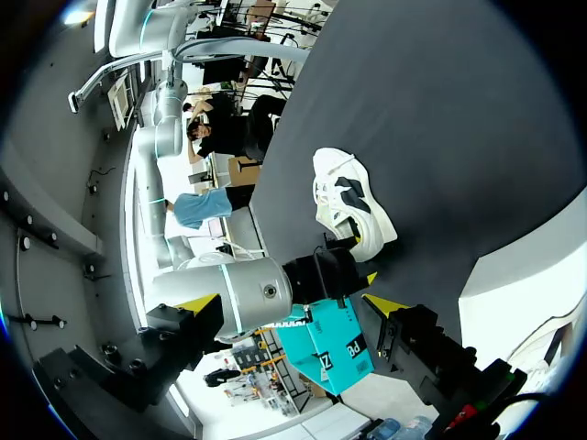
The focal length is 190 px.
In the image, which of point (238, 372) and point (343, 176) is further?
point (238, 372)

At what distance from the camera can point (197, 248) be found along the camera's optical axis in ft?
9.965

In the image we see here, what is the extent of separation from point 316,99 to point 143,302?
331.1 centimetres

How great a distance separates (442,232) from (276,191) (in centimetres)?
68.7

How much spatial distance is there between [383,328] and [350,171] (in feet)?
1.213

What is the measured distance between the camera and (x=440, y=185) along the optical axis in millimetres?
250

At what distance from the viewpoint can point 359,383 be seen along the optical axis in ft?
5.663

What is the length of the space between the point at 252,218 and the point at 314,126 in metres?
3.286

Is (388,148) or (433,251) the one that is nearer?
(433,251)

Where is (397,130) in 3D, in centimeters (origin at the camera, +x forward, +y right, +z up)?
(29.6, 20.0, 17.8)

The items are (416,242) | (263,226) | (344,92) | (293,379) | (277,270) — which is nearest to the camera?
(277,270)

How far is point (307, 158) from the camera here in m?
0.580

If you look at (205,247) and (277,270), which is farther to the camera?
(205,247)

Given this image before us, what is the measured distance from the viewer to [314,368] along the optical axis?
627mm

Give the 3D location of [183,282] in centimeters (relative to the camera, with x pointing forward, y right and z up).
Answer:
(20.2, -13.1, -7.1)

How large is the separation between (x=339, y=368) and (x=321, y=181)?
0.507 metres

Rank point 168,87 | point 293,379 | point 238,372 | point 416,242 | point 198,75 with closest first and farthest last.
point 416,242
point 168,87
point 238,372
point 293,379
point 198,75

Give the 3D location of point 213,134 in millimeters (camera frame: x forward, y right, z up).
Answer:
(1792, -840, 966)

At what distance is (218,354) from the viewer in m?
2.555

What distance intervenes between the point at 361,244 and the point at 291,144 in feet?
1.519

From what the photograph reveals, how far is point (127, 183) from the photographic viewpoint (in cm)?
269.8

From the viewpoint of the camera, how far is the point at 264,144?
1593mm

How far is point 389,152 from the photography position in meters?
0.329
